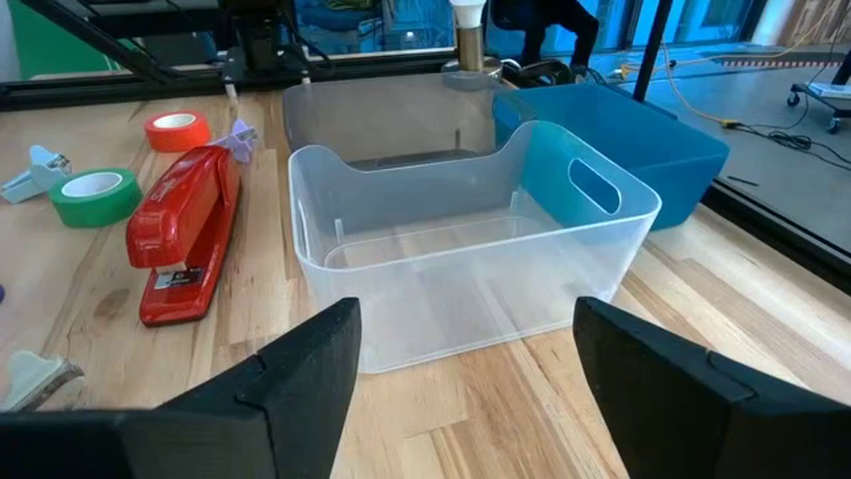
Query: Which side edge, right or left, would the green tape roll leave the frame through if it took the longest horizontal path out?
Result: right
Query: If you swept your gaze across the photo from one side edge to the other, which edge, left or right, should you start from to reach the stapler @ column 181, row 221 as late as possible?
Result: right
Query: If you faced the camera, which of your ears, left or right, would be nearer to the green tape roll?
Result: right
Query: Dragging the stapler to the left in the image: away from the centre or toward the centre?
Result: away from the centre
